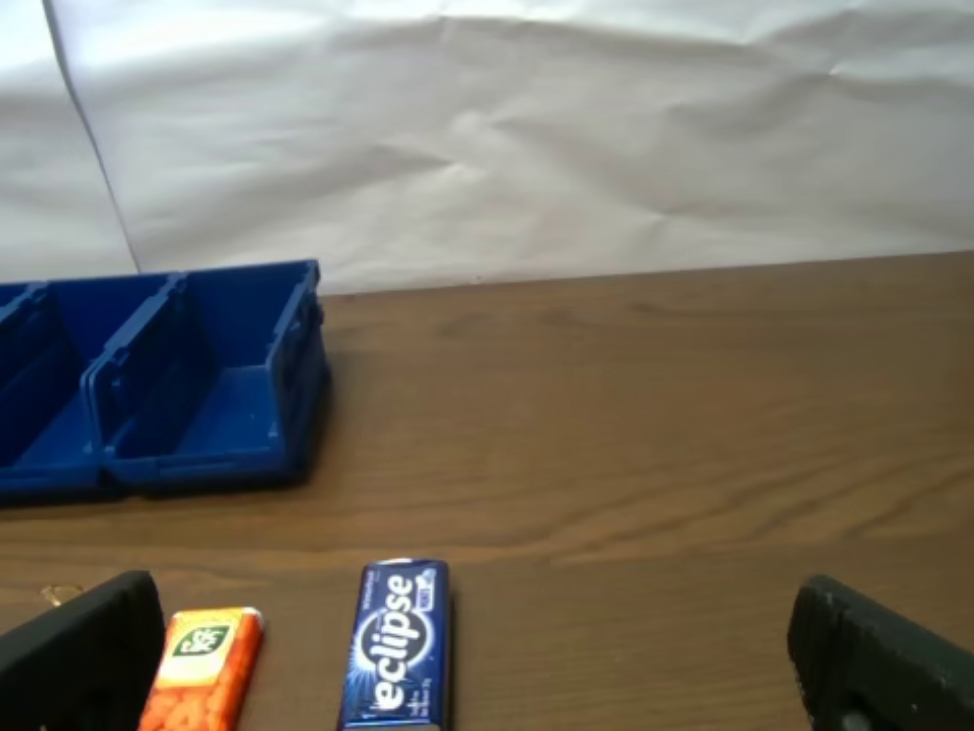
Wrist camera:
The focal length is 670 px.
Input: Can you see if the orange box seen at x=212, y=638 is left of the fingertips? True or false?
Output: True
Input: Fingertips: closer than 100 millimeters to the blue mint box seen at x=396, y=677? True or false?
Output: False
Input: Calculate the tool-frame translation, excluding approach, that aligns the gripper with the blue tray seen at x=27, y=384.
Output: The alignment correction needed for the blue tray seen at x=27, y=384 in the gripper frame is 300 millimeters left and 136 millimeters down.
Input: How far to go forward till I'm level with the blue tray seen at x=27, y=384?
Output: Approx. 293 millimeters.
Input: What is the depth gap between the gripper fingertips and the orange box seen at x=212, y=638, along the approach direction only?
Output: 115 millimeters more.
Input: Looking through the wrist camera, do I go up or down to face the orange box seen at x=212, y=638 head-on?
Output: Shift down, then it points at the orange box seen at x=212, y=638.
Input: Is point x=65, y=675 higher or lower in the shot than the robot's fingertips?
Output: Point x=65, y=675 is lower in the shot.
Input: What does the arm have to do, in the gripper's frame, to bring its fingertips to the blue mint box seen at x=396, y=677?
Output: Measured from the fingertips in the end effector's frame, the blue mint box seen at x=396, y=677 lies 34 millimeters left, 145 millimeters down and 91 millimeters forward.
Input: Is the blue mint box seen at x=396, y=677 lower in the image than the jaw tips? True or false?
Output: True.
